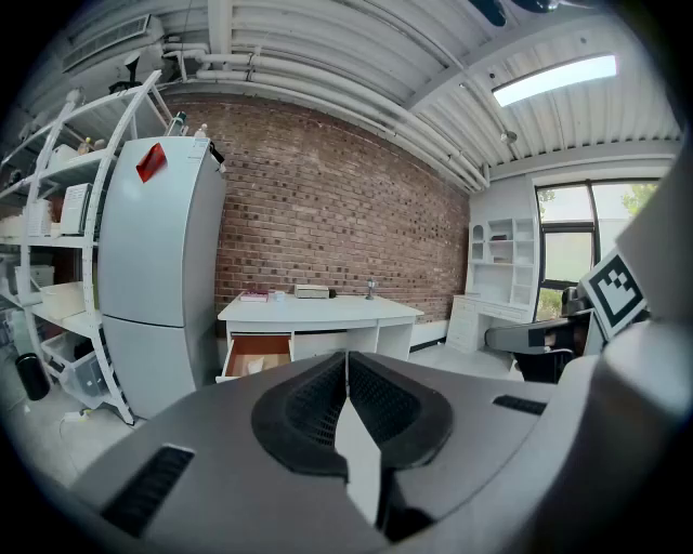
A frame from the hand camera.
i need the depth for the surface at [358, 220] 59.4 inches
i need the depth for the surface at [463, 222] 93.8 inches
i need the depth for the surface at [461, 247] 93.6 inches
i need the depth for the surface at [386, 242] 65.5 inches
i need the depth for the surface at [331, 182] 53.8 inches
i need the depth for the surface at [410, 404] 2.3 inches
